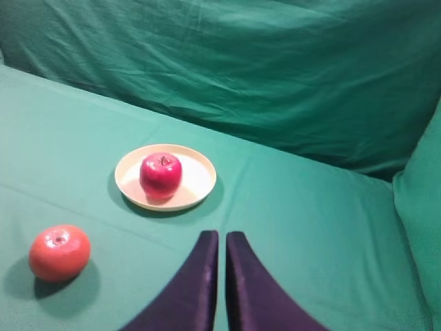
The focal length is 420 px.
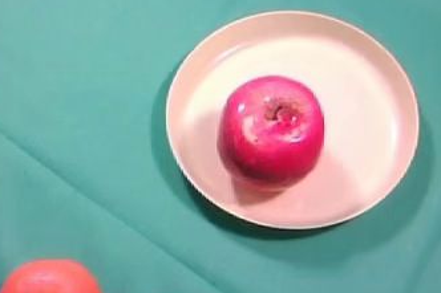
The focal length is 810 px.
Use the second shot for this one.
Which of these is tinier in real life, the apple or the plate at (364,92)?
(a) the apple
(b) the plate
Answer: (a)
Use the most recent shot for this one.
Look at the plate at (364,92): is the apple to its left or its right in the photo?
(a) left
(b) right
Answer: (a)
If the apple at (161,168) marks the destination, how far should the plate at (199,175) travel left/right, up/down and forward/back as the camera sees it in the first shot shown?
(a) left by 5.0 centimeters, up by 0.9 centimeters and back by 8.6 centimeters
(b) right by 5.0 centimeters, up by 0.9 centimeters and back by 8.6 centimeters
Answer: (a)
